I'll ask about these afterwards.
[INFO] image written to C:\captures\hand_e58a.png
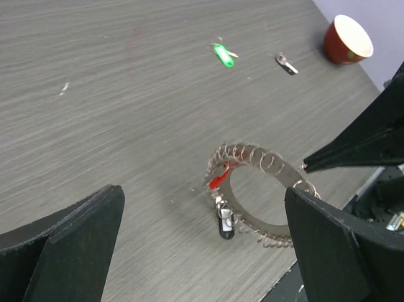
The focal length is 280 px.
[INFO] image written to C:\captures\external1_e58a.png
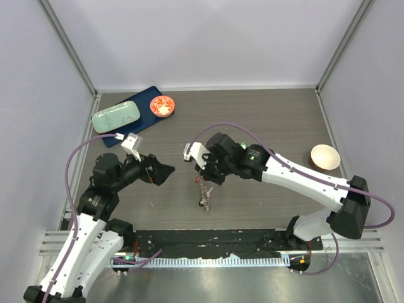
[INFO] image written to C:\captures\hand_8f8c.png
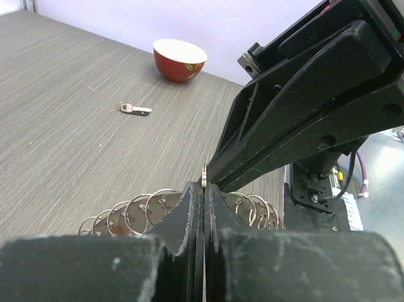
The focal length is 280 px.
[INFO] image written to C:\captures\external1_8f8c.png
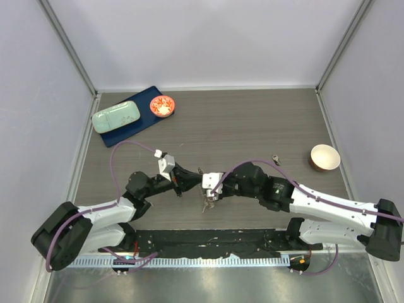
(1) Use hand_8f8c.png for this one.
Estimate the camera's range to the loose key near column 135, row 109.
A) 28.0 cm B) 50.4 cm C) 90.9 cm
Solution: B
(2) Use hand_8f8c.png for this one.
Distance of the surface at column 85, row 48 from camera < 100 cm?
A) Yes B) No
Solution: A
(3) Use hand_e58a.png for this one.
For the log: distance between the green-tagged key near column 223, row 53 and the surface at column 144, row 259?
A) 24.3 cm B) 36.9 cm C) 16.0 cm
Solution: B
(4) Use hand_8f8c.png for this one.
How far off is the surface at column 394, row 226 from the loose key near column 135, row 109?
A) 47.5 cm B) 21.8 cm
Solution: A
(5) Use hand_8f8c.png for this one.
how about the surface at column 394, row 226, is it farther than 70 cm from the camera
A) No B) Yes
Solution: A
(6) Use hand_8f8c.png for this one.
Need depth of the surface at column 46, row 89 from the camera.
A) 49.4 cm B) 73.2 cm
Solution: A
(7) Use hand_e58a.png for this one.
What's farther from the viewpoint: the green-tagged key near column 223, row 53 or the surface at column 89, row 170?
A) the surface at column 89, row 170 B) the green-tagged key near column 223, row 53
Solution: B
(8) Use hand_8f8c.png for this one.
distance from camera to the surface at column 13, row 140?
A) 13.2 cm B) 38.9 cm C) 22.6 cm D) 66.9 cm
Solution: B
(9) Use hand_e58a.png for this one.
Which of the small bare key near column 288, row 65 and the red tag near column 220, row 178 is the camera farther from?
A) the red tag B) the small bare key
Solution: B
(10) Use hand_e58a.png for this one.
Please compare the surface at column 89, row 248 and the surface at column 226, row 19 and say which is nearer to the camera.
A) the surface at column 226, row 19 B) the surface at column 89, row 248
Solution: B
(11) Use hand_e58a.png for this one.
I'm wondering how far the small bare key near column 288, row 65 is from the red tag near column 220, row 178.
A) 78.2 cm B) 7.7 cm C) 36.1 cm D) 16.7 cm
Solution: C
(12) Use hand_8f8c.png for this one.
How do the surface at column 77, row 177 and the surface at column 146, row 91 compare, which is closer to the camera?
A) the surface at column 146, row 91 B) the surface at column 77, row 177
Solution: B
